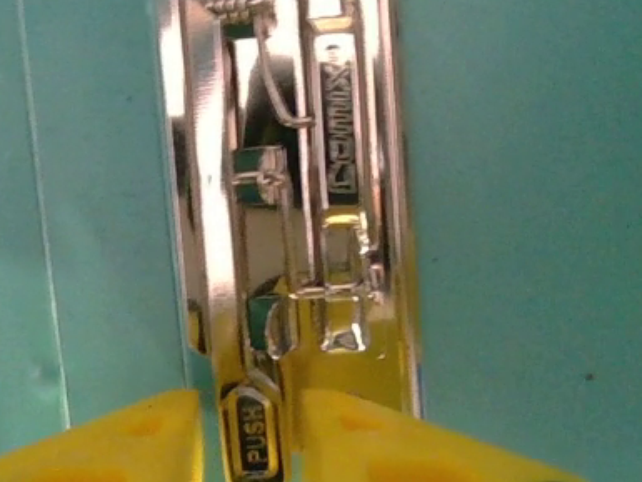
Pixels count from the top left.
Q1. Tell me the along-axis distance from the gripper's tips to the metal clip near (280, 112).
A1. 1.7 cm

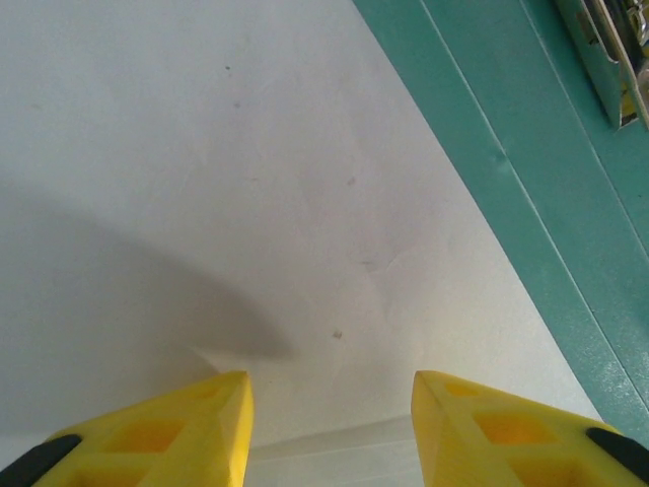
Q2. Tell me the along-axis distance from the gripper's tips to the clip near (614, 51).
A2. 3.8 cm

